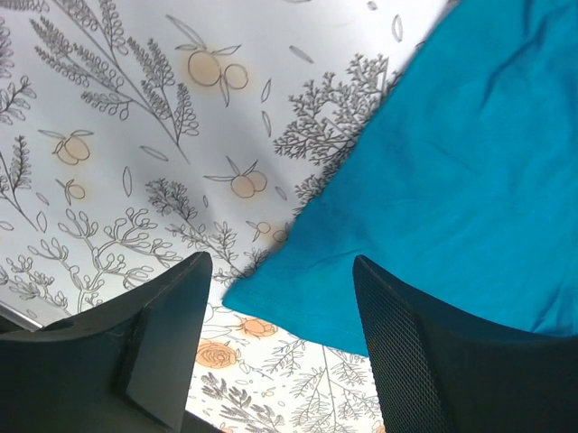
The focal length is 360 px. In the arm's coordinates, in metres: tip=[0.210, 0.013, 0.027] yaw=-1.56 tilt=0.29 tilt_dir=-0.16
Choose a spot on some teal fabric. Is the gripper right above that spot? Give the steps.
Teal fabric: at (454, 191)
Where the gripper would land: (277, 238)
Offset right in the picture ≈ 0.075 m
Offset up in the picture ≈ 0.025 m
Picture right, in the arm's axes = (cos(yaw), sin(yaw)) = (cos(-1.56), sin(-1.56)) = (0.011, -1.000)
Picture up, in the arm's axes = (-sin(yaw), cos(yaw)) = (1.000, 0.011)
Move = offset right · picture right + offset up · picture up = 0.075 · (0.011, -1.000) + 0.025 · (1.000, 0.011) = (0.026, -0.075) m
Target = tip + move = (0.210, 0.013) + (0.026, -0.075) = (0.236, -0.062) m
Distance to move = √(0.026² + (-0.075)²) = 0.079 m
Lined up (within 0.02 m)? 0.079 ≥ 0.02, so no
